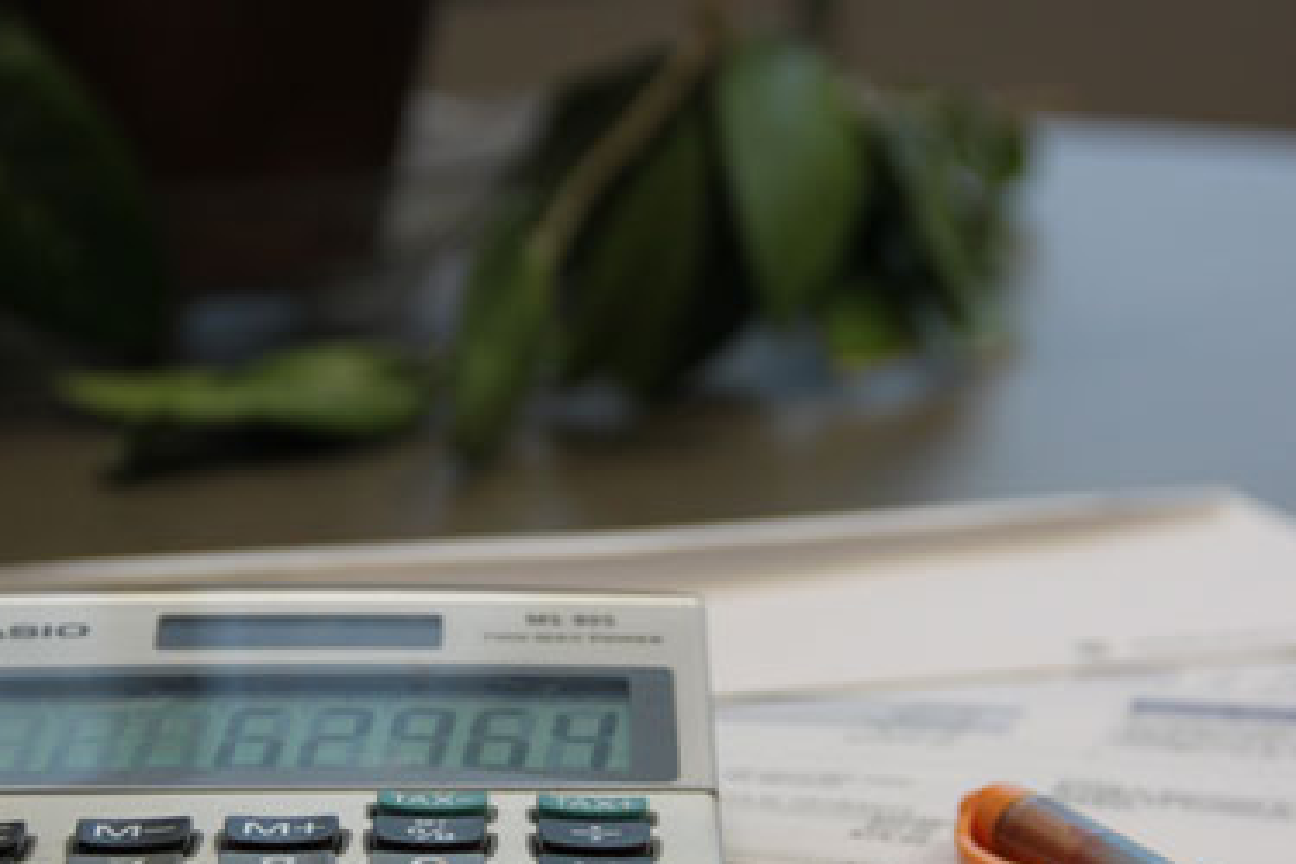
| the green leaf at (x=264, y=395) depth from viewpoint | 575 mm |
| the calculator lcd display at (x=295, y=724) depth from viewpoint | 403 mm |
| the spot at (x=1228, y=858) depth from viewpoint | 418 mm |
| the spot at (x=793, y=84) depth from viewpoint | 597 mm |
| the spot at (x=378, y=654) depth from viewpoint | 411 mm |
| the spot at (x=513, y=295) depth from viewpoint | 576 mm |
